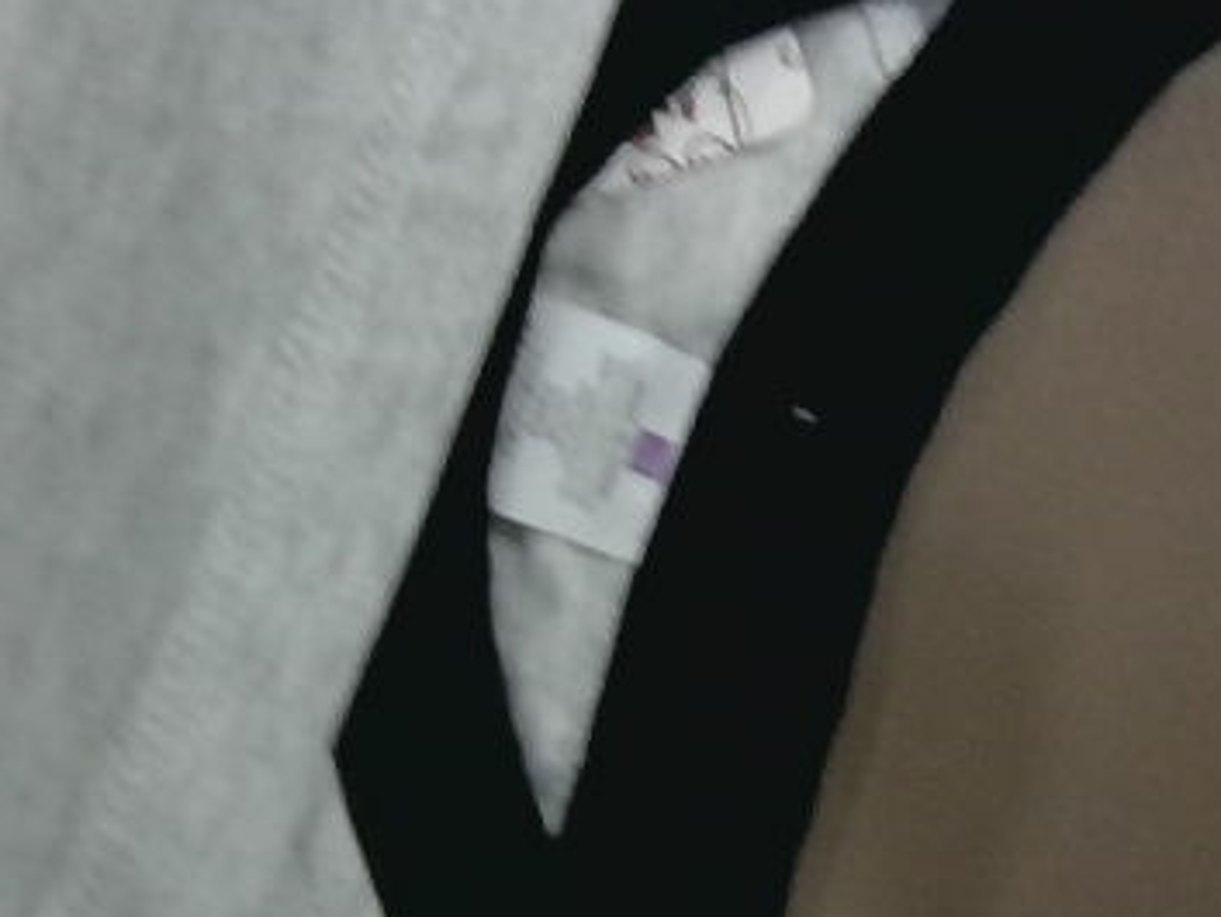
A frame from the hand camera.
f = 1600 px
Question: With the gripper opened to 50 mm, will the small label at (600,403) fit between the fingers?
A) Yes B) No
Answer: A)

